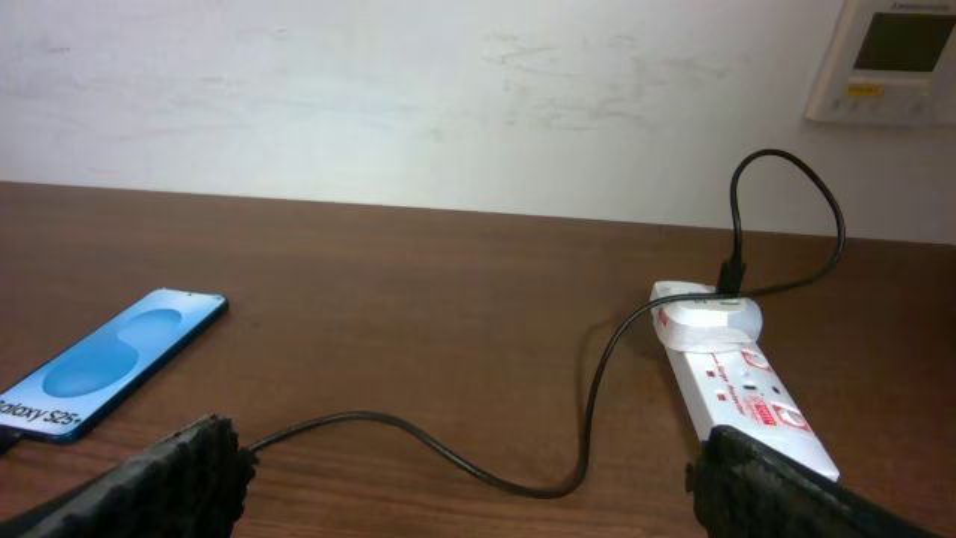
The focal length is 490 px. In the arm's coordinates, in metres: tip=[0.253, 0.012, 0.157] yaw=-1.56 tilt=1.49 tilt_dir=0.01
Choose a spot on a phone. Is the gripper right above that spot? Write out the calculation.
Phone: at (67, 395)
Spot straight below the gripper: below the picture
Error right in the picture ≈ -0.261 m
Error up in the picture ≈ 0.166 m
Picture right, in the arm's axes = (cos(yaw), sin(yaw)) = (cos(-1.56), sin(-1.56)) = (0.011, -1.000)
Picture up, in the arm's axes = (-sin(yaw), cos(yaw)) = (1.000, 0.011)
Move = error right × picture right + error up × picture up = -0.261 × (0.011, -1.000) + 0.166 × (1.000, 0.011) = (0.163, 0.263) m
New position = tip + move = (0.253, 0.012) + (0.163, 0.263) = (0.416, 0.275) m
Distance to move = √(0.163² + 0.263²) = 0.309 m
Lined up (within 0.02 m)? 0.309 ≥ 0.02, so no
